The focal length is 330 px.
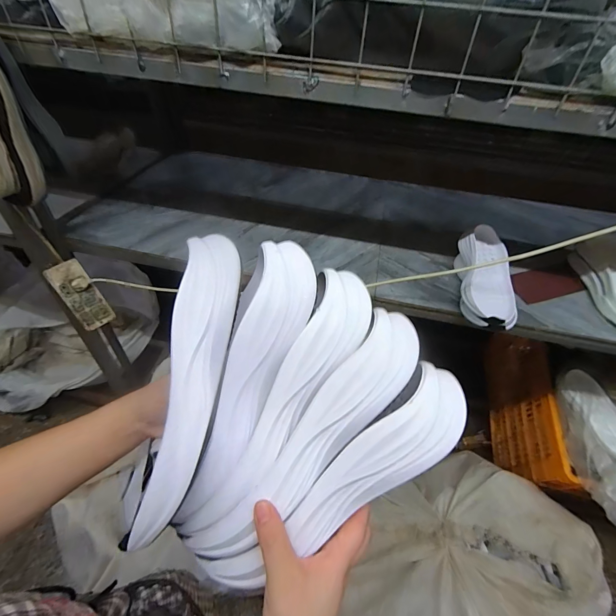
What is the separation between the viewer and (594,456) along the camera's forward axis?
918 mm

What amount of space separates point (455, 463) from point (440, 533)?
0.867ft

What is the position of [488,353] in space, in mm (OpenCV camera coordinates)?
(835, 210, 1520)

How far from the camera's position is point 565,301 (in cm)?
75.2

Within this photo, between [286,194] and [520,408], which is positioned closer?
[286,194]

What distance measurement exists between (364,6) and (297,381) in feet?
1.539

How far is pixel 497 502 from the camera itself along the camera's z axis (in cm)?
92.9

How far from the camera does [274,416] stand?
0.278m

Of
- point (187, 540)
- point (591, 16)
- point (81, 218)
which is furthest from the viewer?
point (81, 218)

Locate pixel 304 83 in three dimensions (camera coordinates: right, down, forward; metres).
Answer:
(-0.005, -0.331, 0.483)

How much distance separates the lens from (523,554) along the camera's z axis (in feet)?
2.863

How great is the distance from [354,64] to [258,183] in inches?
27.71

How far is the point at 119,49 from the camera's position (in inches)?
20.32

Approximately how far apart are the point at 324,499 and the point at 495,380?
4.969 ft

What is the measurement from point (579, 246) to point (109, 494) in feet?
4.973

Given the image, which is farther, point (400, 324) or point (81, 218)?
point (81, 218)

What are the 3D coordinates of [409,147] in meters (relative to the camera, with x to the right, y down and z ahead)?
(0.589, -0.936, 1.911)

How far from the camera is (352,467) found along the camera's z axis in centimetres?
26.4

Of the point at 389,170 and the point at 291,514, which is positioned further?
the point at 389,170

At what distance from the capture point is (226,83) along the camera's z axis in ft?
1.663

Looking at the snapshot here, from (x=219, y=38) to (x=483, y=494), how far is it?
1.207 m

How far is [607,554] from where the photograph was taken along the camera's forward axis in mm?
1289

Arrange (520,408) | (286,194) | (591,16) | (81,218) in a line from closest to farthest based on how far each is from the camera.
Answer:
(591,16), (81,218), (286,194), (520,408)
